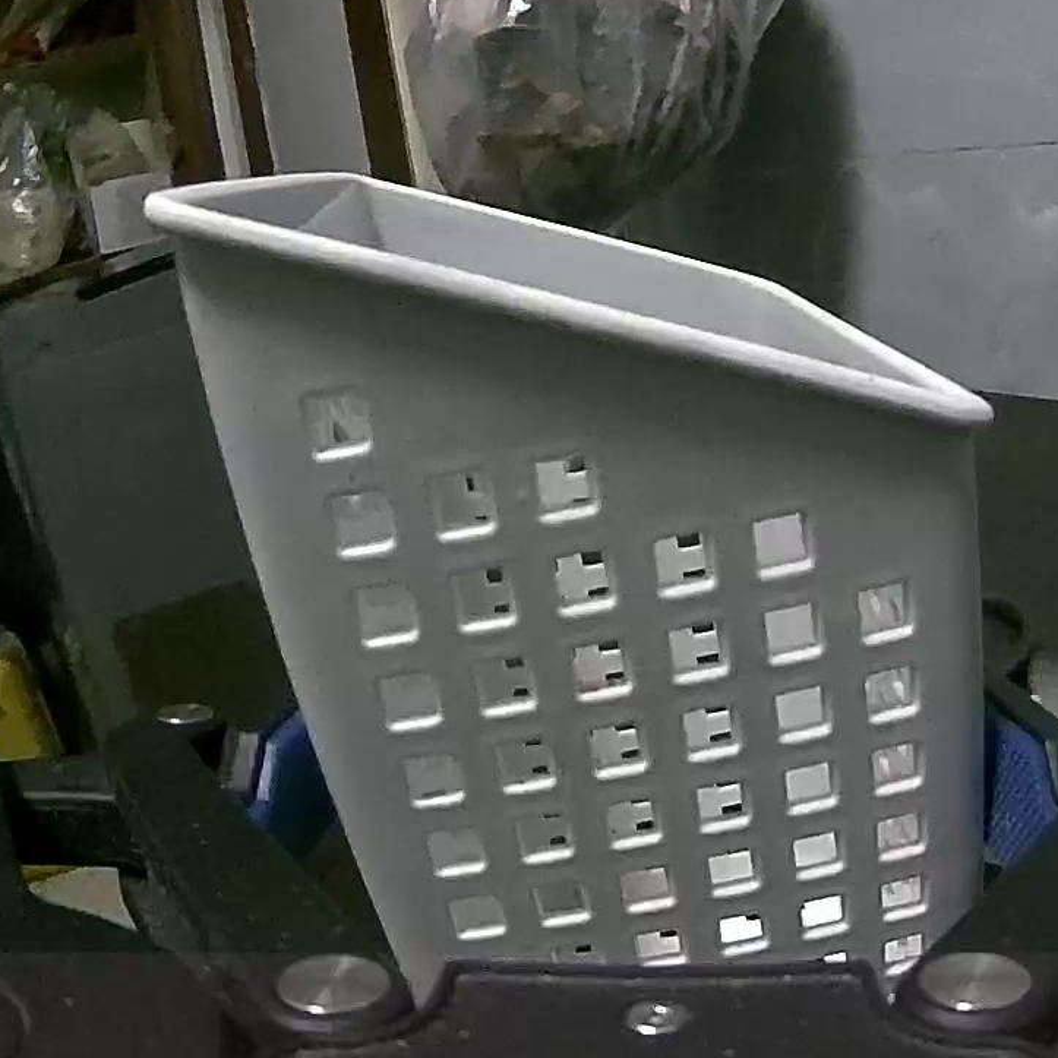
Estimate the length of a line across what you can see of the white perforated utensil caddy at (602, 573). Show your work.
True span ≈ 7.4 cm
Endpoints: (263, 590), (975, 555)
Apparent span = sqrt((975 - 263)^2 + (590 - 555)^2) = 713 px
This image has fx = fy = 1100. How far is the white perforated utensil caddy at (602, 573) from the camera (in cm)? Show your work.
Depth = focal length * true span / apparent span = 1100 * 7.4 / 713 = 11.4 cm
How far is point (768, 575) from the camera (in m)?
0.110
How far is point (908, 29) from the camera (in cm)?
60.6
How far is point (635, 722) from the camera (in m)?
0.112
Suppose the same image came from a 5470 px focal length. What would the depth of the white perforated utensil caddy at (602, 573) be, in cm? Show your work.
Depth = focal length * true span / apparent span = 5470 * 7.4 / 713 = 56.8 cm
